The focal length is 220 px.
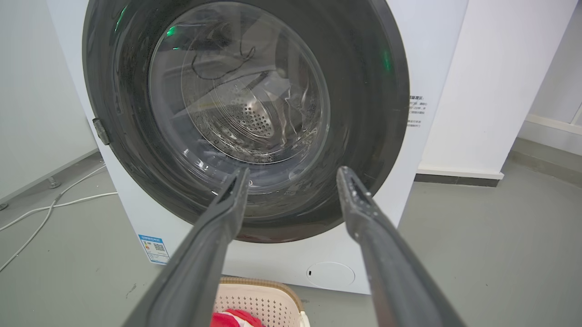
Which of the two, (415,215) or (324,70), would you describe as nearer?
(324,70)

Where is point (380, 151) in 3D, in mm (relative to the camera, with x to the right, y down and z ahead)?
(129, -14, 315)

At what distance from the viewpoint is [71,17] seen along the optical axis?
0.329m

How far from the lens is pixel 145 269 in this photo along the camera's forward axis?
65.4cm

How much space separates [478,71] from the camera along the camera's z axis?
0.714 m

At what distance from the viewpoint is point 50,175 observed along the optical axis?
0.970m

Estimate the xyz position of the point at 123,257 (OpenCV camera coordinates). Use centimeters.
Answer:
(-52.0, 30.1, 69.3)

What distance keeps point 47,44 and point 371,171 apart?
1344mm

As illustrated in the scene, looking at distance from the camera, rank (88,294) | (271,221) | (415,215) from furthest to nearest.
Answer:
(415,215) > (88,294) > (271,221)

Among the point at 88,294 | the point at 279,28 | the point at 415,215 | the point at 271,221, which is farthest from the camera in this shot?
the point at 415,215

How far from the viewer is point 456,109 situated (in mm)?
786

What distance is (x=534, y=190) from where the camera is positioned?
2.991ft

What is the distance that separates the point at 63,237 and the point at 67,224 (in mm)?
79

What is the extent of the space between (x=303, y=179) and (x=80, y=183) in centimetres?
120.9

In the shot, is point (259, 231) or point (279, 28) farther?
point (259, 231)

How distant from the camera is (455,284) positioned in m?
0.591

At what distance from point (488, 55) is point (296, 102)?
28.72 inches

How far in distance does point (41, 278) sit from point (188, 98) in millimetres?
747

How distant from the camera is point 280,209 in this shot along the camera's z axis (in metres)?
0.413

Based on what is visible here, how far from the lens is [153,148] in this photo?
1.337 feet

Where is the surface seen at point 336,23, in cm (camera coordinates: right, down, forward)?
(5.6, -16.3, 26.2)

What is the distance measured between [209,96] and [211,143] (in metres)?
0.092

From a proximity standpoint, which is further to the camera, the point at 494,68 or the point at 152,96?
the point at 494,68
